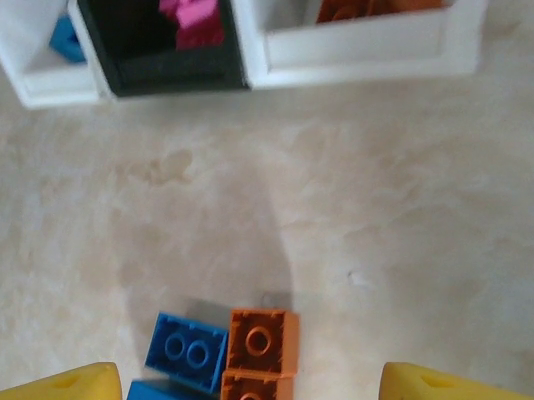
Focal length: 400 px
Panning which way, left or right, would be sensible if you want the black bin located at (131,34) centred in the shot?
left
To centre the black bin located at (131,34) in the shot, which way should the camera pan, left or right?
left
